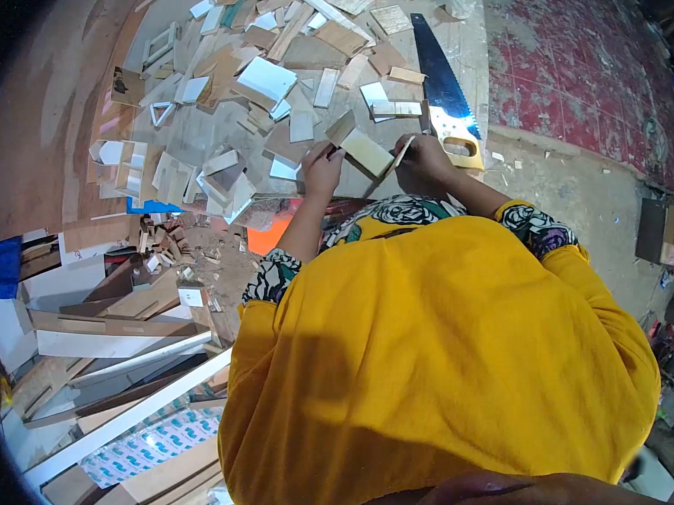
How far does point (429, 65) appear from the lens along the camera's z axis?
1.443ft

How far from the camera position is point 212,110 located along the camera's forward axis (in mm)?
515

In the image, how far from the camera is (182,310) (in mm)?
1417

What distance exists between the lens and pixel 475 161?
46.3 cm

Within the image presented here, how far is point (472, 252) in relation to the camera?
0.212 meters

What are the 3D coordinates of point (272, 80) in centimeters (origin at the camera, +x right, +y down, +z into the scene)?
(-15.0, -36.8, 47.6)

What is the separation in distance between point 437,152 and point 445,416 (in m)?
0.417

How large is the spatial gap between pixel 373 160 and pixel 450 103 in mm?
208

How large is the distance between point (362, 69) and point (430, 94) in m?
0.154

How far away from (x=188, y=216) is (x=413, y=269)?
1571mm

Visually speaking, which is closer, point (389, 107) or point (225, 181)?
point (389, 107)

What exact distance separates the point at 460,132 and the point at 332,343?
47.8 centimetres

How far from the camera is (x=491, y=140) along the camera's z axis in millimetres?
1069

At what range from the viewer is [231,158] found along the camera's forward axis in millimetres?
508

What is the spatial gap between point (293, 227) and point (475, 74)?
20.10 inches

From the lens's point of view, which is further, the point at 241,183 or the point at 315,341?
the point at 241,183

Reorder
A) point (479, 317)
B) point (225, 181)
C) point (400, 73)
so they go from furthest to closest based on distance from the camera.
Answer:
point (225, 181)
point (400, 73)
point (479, 317)

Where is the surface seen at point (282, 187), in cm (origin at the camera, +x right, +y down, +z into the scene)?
(-11.8, -13.7, 54.5)

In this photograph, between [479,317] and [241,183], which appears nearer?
[479,317]

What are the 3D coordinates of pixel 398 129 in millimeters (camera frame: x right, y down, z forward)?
(120, -255, 495)

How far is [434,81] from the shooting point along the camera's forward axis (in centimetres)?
44.6

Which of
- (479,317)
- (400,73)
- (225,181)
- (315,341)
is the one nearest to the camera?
(479,317)

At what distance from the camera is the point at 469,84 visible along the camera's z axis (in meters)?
0.441
